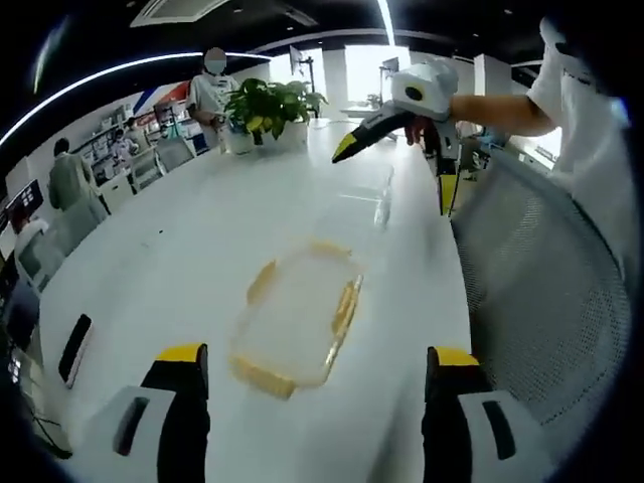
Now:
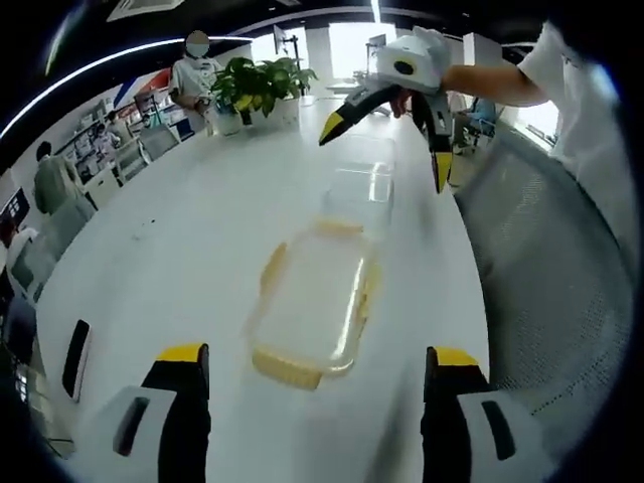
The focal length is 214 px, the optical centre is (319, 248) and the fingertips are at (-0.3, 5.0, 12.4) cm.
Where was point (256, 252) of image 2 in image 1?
[249, 267]
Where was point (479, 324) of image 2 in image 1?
[463, 347]
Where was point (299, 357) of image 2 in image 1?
[278, 367]
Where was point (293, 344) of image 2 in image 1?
[274, 355]
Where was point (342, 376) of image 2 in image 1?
[317, 388]
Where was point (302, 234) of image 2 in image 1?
[294, 254]
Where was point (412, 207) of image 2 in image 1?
[405, 232]
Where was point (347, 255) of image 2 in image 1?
[334, 275]
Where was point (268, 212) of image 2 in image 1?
[266, 231]
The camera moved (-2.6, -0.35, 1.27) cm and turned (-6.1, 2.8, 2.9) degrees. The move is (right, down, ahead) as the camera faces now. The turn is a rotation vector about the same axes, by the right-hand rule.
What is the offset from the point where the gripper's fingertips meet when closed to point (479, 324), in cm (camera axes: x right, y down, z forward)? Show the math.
Same point in image 1: (463, 347)
Lens distortion: too large to triangulate
Estimated depth ≈ 17.5 cm
Right of the camera ≈ 17.6 cm
Down from the camera ≈ 8.3 cm
Offset = (right, down, depth) - fingertips = (17.6, 8.3, 17.5) - (-0.3, 5.0, 12.4) = (17.9, 3.3, 5.1) cm
Between the fingers? no
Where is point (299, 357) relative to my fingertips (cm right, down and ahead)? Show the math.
Same point in image 1: (278, 367)
Lens distortion: too large to triangulate
Estimated depth ≈ 17.7 cm
Right of the camera ≈ -1.9 cm
Down from the camera ≈ 9.9 cm
Offset = (right, down, depth) - fingertips = (-1.9, 9.9, 17.7) - (-0.3, 5.0, 12.4) = (-1.6, 4.9, 5.3) cm
Between the fingers? no
